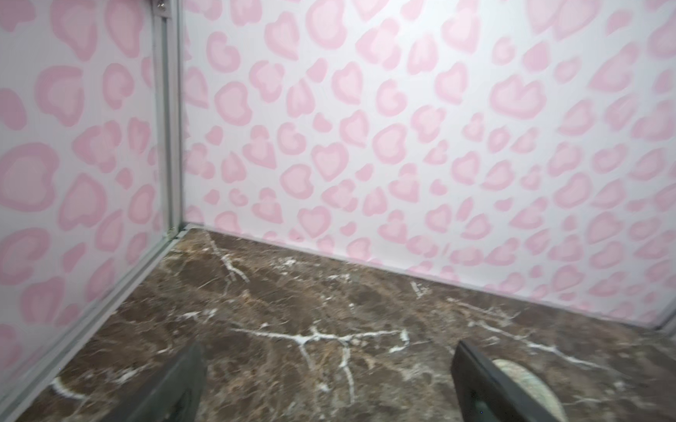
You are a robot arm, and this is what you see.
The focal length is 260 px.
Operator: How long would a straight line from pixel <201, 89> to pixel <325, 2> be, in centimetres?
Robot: Approx. 25.4 centimetres.
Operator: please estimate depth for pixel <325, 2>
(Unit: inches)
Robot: Approx. 16.1 inches.
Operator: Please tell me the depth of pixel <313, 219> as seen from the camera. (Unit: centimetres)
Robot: Approx. 56.5 centimetres.
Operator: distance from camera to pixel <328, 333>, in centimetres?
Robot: Approx. 39.9 centimetres.
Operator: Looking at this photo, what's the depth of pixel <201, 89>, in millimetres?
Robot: Approx. 454 millimetres.
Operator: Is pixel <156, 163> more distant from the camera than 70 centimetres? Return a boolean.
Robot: False
